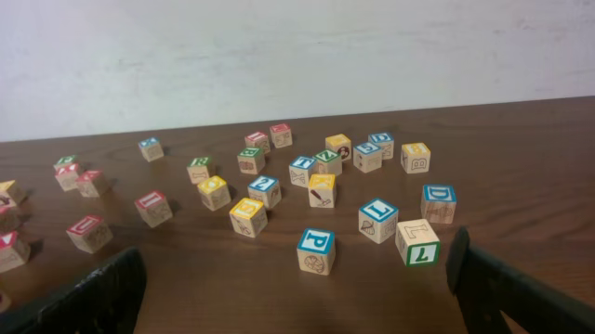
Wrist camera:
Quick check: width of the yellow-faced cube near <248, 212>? It's about 4.7 cm across.
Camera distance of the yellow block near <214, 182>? 39.6 cm, roughly.
